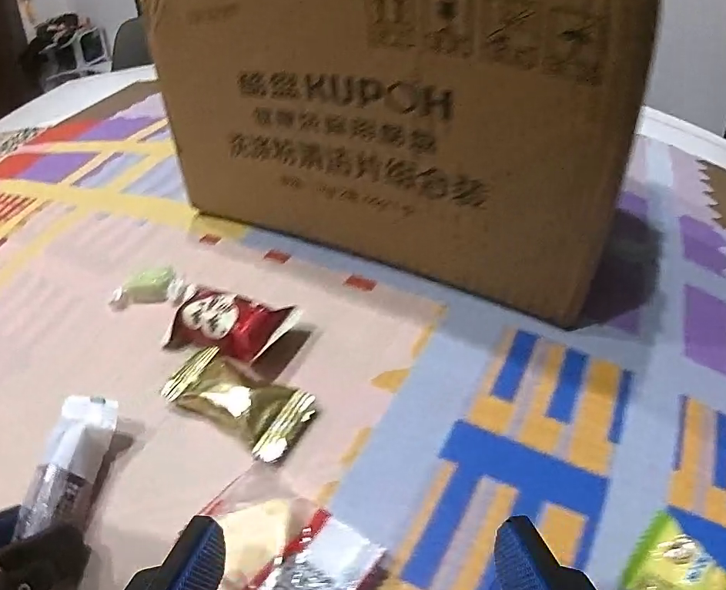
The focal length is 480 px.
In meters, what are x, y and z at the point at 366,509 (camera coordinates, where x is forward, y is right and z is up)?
(0.141, 0.001, -0.068)

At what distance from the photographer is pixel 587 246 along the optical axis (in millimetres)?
165

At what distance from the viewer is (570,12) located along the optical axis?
0.383ft

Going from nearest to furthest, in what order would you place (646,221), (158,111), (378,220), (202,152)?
(378,220), (202,152), (646,221), (158,111)

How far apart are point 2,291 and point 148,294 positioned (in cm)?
14.1

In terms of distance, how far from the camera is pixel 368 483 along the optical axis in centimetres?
14.9

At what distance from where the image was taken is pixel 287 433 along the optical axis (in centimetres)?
16.0

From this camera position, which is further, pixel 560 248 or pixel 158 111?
pixel 158 111

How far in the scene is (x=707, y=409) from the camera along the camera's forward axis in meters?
0.161

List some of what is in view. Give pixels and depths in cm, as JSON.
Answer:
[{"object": "tall cardboard box", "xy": [399, 141], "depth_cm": 18.2}, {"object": "green snack pack", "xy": [680, 576], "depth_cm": 10.2}, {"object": "yellow biscuit", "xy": [299, 557], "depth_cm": 12.2}]

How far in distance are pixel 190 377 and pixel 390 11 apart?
157 mm

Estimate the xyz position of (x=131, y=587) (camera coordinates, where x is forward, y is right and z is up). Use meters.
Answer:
(0.076, -0.049, -0.058)

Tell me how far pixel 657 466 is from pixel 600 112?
12.6cm

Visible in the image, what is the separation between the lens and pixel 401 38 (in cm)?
15.3

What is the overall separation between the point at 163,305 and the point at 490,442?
16.7 centimetres

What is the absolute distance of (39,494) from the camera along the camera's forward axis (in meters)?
0.131

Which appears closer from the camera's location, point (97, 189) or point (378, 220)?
point (378, 220)

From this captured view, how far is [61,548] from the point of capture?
0.115 m
